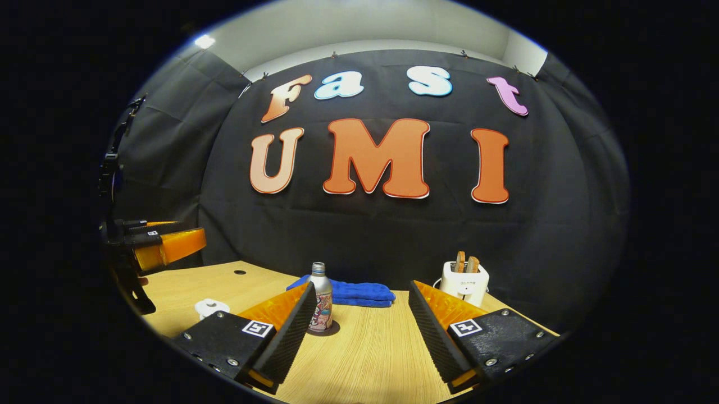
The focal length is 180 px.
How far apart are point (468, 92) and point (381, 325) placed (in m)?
0.96

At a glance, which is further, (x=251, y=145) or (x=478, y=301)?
(x=251, y=145)

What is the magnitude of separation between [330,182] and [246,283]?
18.81 inches

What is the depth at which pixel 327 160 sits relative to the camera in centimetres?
59.9

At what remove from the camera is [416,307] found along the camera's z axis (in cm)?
11.2

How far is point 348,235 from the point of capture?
0.58 metres

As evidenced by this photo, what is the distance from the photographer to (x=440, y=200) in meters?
0.52

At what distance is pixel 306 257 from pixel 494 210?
67.5cm

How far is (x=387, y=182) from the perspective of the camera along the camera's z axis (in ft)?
1.80

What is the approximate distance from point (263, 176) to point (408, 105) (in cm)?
65.3

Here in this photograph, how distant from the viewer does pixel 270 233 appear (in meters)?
0.64

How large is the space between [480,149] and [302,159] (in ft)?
2.07

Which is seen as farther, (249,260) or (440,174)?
(249,260)

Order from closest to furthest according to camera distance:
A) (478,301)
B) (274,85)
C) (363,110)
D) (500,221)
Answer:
(478,301)
(500,221)
(363,110)
(274,85)

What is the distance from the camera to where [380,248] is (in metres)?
0.57

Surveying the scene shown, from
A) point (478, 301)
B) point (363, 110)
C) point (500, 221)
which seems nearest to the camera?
point (478, 301)

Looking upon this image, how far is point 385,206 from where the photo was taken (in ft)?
1.82

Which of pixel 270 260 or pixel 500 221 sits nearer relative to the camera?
pixel 500 221

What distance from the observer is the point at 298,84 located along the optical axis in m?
0.70

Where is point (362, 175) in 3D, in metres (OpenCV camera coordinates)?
(0.000, -0.113, 0.565)

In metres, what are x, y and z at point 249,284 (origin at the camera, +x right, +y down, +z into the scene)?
(-0.359, 0.279, 0.443)

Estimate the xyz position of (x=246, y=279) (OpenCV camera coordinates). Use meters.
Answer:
(-0.387, 0.277, 0.469)

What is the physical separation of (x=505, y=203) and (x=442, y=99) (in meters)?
0.49
